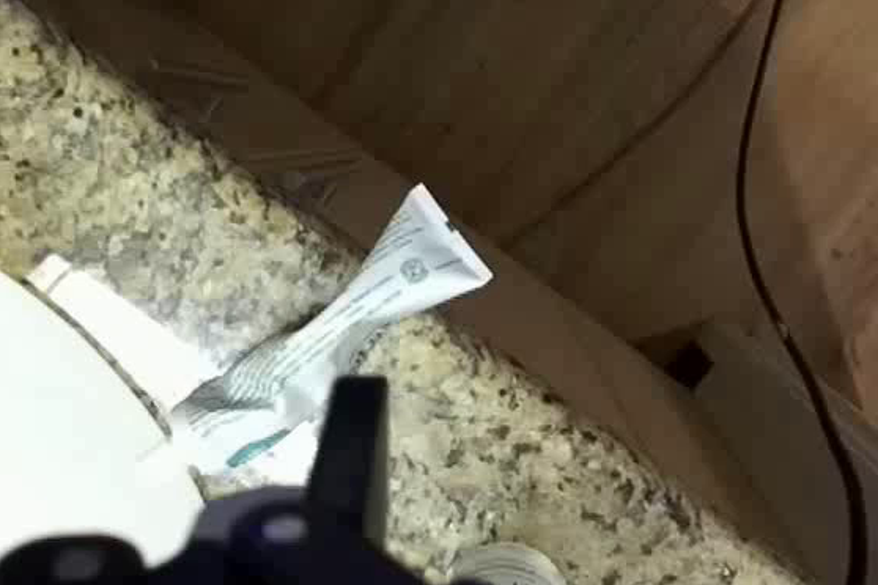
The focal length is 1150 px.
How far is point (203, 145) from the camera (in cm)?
47.5
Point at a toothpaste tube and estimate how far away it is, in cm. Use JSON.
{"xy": [238, 414], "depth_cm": 45.4}
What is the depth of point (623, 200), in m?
1.38
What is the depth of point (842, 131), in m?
1.35
